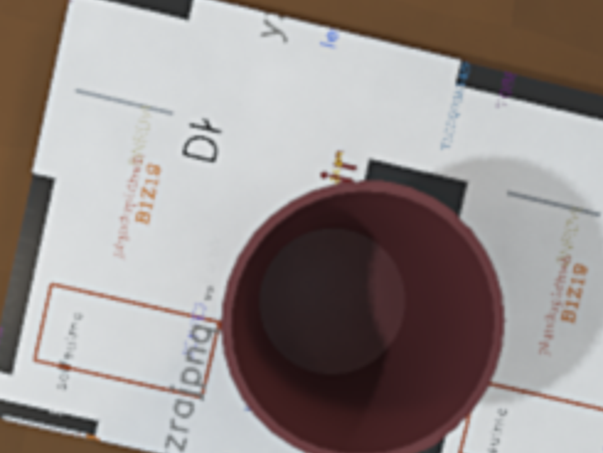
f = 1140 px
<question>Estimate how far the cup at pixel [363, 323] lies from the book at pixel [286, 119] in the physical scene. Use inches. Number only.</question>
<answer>3.0</answer>
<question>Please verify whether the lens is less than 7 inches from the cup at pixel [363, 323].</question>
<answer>No</answer>
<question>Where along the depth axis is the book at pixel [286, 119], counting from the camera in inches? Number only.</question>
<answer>15.8</answer>
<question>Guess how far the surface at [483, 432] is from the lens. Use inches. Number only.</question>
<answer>16.1</answer>
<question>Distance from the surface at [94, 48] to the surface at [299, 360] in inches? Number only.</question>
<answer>5.1</answer>
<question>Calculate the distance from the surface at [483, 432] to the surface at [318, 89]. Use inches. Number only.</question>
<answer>5.3</answer>
